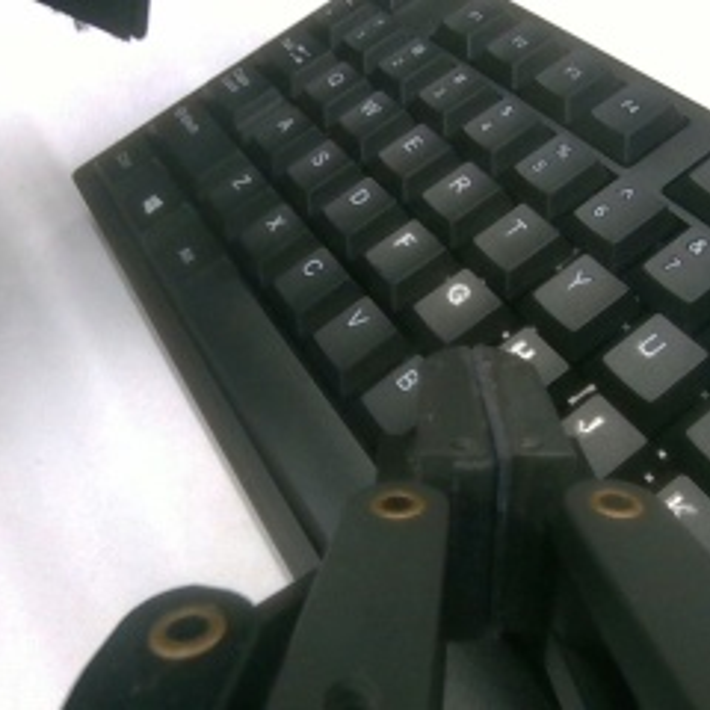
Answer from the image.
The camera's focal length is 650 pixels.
If something struck the key at x=581, y=306 on its right as seen in the photo, would the key at x=581, y=306 move toward the edge or the middle of the frame? the middle
Seen through the back of a slide of this image, which side holds the key at x=581, y=306, right or left? left
